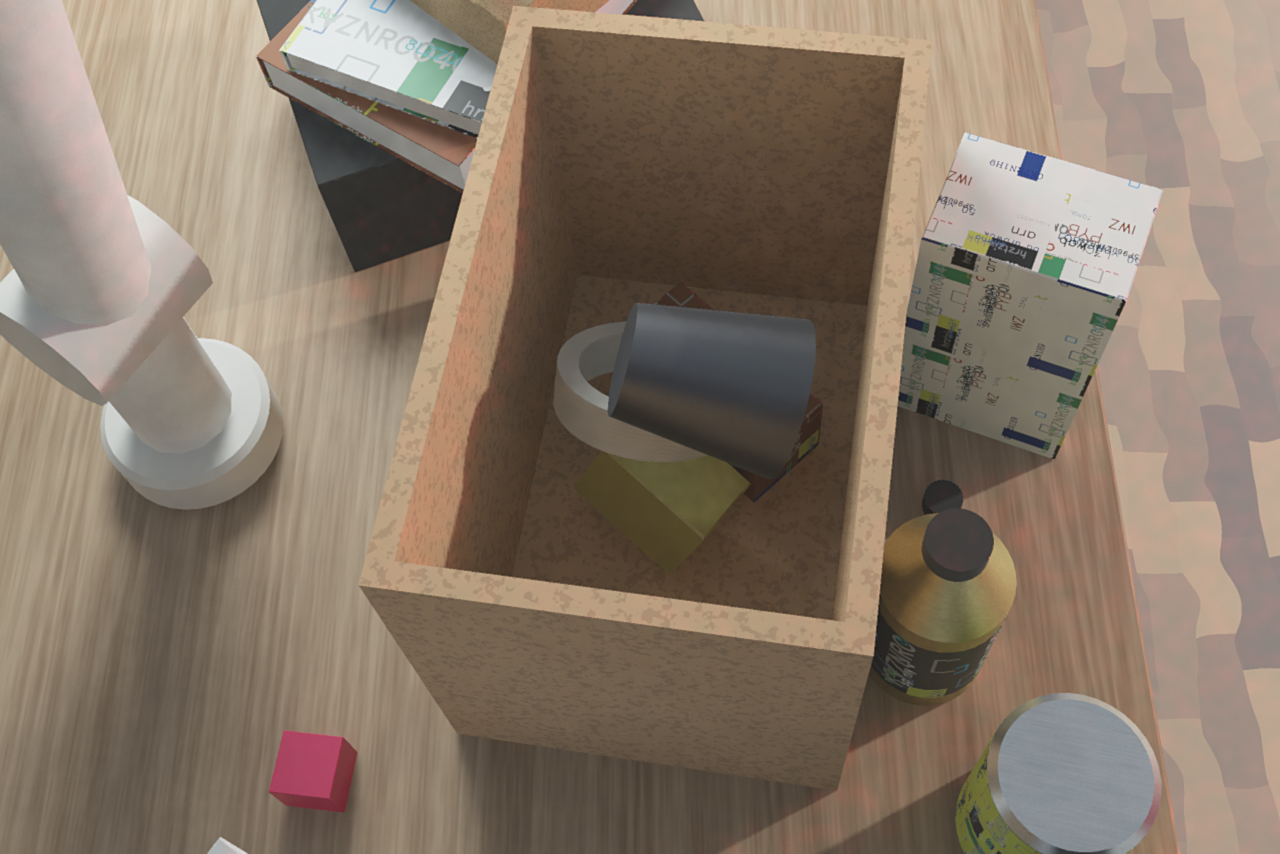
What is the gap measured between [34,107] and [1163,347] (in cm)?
129.7

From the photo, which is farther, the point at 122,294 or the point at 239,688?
the point at 239,688

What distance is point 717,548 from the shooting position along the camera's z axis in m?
0.79

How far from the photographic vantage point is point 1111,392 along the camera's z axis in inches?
59.76

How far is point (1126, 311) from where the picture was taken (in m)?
1.56

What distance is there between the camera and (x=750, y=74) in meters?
0.69

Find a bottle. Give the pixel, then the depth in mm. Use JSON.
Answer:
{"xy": [939, 605], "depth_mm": 646}

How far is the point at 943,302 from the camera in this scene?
0.72 metres

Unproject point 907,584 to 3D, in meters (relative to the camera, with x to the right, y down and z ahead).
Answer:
(0.122, 0.072, 0.653)

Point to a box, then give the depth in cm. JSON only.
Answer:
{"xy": [1019, 291], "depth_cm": 68.3}

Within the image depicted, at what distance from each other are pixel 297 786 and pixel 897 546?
320 millimetres

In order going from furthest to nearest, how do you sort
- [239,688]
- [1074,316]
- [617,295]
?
1. [617,295]
2. [239,688]
3. [1074,316]

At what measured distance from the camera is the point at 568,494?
2.660 feet

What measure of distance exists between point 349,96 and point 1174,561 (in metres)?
0.99

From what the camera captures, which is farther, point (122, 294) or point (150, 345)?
point (150, 345)

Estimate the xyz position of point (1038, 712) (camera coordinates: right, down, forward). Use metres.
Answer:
(0.175, 0.126, 0.631)

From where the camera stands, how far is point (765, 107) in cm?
71.0

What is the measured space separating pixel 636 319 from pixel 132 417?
0.30 m

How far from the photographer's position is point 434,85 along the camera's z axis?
2.565ft
